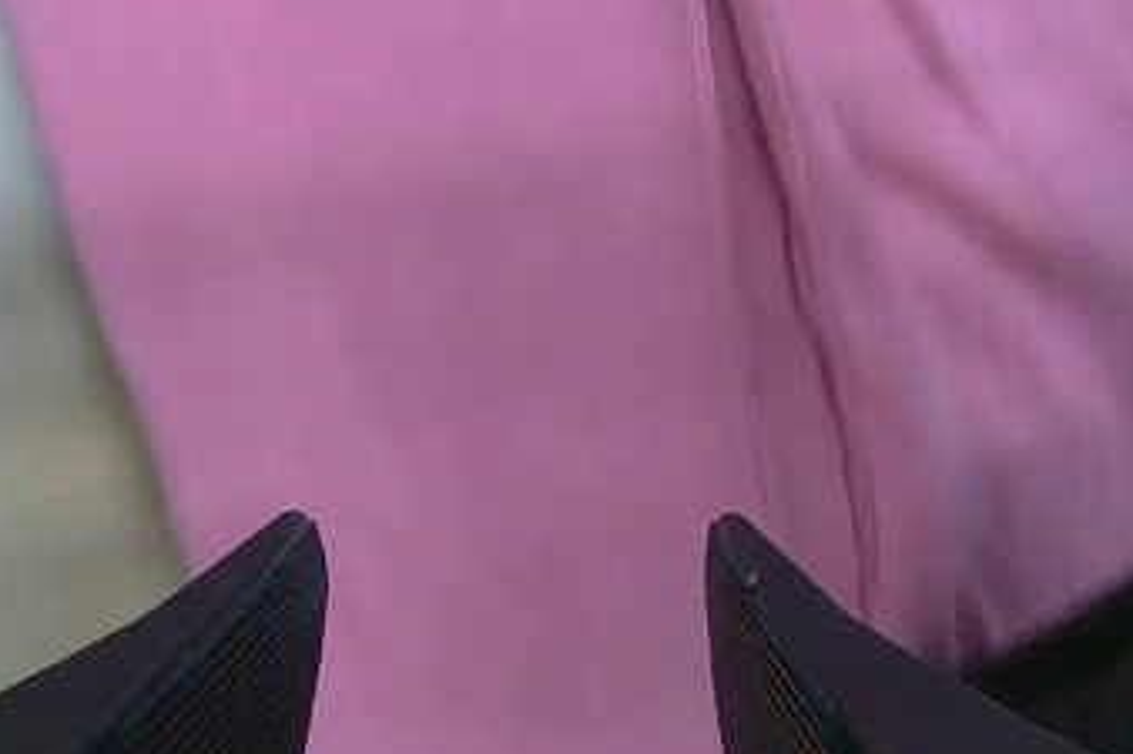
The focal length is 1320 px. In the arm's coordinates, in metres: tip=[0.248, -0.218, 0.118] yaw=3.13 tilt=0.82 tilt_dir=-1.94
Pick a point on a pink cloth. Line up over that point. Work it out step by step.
Pink cloth: at (588, 1)
Spot straight below the gripper: (333, 403)
Error right in the picture ~ 0.052 m
Error up in the picture ~ 0.077 m
Picture right, in the arm's axes = (cos(yaw), sin(yaw)) = (cos(3.13), sin(3.13)) = (-1.000, 0.012)
Picture up, in the arm's axes = (-sin(yaw), cos(yaw)) = (-0.012, -1.000)
Move = error right * picture right + error up * picture up = 0.052 * (-1.000, 0.012) + 0.077 * (-0.012, -1.000) = (-0.053, -0.076) m
New position = tip + move = (0.248, -0.218) + (-0.053, -0.076) = (0.195, -0.294) m
Distance to move = sqrt((-0.053)**2 + (-0.076)**2) = 0.093 m
Lined up already (within 0.02 m)? 0.093 >= 0.02, so no
